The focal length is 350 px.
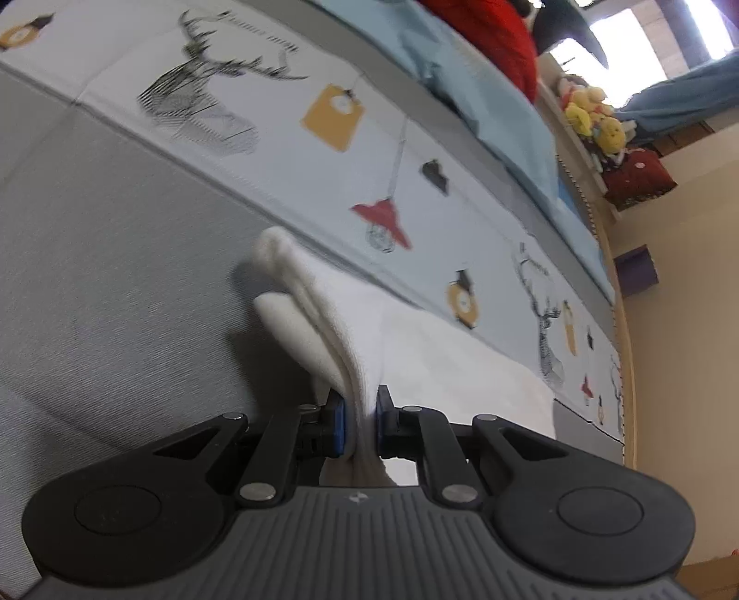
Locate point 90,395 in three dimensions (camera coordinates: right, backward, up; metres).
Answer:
(-0.165, -0.156, -0.052)

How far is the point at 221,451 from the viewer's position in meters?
0.072

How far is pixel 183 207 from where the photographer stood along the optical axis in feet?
0.746

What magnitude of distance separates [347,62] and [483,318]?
43.2 cm

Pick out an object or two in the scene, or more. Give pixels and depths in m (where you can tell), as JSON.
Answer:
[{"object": "small white knit garment", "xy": [416, 342]}, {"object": "grey bed sheet", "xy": [116, 259], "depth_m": 0.187}]

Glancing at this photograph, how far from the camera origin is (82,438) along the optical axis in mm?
144

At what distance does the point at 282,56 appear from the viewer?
0.343 m

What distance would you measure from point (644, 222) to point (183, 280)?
1.804 m

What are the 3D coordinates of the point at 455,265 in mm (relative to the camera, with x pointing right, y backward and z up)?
(119, -426, 57)

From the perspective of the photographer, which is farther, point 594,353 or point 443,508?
point 594,353

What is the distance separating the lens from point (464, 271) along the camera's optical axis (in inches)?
17.19

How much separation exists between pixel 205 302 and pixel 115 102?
206mm

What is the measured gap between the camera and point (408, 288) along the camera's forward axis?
0.355 metres

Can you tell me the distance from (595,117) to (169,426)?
167.7 centimetres

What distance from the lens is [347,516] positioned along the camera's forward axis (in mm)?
55

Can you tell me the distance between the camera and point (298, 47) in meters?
0.369

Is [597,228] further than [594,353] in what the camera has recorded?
Yes

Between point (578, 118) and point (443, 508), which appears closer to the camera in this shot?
point (443, 508)
